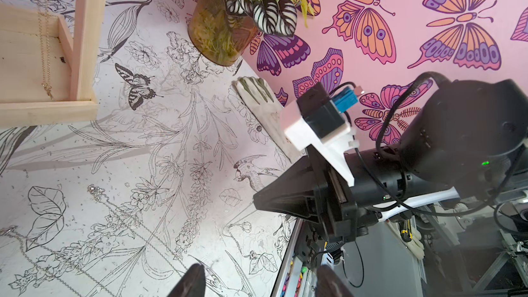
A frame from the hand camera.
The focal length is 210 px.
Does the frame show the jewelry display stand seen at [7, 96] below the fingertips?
no

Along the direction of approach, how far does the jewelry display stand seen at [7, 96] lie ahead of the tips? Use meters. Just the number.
0.205

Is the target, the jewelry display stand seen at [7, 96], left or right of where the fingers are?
left

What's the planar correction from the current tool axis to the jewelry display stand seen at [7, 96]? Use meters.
left: 0.315 / up: 0.028

